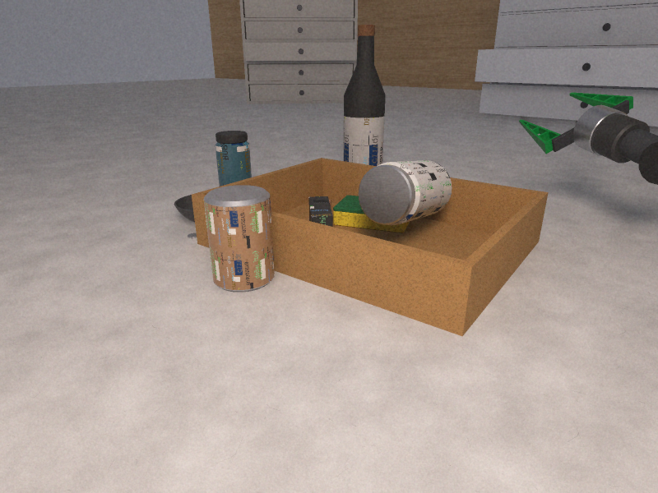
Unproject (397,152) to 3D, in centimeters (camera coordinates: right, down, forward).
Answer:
(19.4, -26.6, 127.4)

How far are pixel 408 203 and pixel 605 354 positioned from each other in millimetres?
260

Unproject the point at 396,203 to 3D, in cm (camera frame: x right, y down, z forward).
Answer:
(8.4, -5.4, 56.4)

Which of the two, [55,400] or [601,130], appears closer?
[55,400]

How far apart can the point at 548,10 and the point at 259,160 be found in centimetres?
147.5

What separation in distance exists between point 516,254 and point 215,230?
360 mm

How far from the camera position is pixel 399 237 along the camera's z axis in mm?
670

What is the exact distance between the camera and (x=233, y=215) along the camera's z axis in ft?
1.58

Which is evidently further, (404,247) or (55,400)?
(404,247)

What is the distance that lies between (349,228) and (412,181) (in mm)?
170

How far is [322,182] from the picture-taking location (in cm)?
85.3

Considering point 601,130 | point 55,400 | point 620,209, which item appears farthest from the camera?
point 620,209

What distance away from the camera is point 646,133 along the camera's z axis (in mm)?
616

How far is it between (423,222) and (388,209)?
7.02 inches

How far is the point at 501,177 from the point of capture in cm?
100.7

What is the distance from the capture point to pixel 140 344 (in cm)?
42.9

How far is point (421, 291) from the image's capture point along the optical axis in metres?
0.45

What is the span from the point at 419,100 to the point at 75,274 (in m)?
2.49

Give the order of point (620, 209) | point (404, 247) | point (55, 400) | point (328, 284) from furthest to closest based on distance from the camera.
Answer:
point (620, 209) > point (328, 284) > point (404, 247) > point (55, 400)

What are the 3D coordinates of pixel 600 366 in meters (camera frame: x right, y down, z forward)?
(0.239, 0.106, 0.397)

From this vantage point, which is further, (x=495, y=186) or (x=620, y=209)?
(x=620, y=209)

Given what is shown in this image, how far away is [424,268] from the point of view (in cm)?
44.1

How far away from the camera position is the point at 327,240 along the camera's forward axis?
505mm
